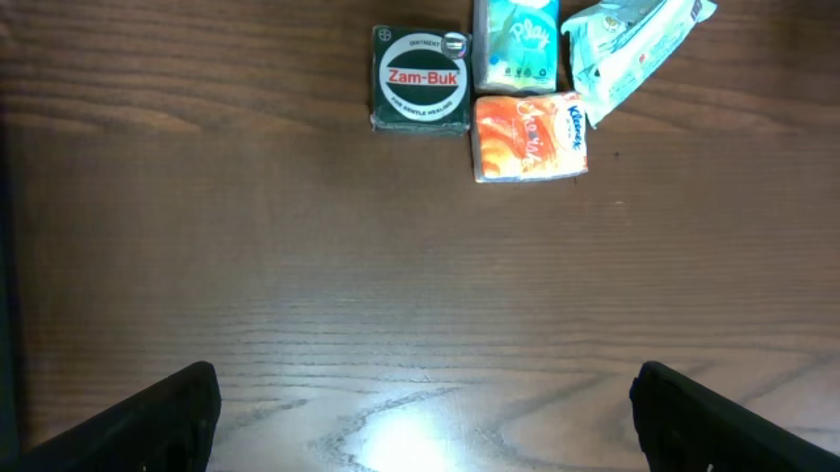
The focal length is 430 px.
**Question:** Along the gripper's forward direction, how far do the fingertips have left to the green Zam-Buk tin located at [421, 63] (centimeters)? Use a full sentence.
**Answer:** The remaining forward travel before the fingers are even with the green Zam-Buk tin located at [421, 63] is 22.0 centimeters.

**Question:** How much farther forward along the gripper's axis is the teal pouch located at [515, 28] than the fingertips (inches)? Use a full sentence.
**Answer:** Moving straight along its axis, the tool tip reaches the level of the teal pouch located at [515, 28] after 9.0 inches.

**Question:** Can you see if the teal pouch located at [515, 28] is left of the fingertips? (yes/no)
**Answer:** No.

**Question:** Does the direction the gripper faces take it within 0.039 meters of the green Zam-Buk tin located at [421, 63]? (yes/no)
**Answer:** No.

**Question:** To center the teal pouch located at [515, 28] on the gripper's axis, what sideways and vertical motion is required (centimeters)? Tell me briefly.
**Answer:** You'd move 5.8 centimeters right and 7.3 centimeters up.

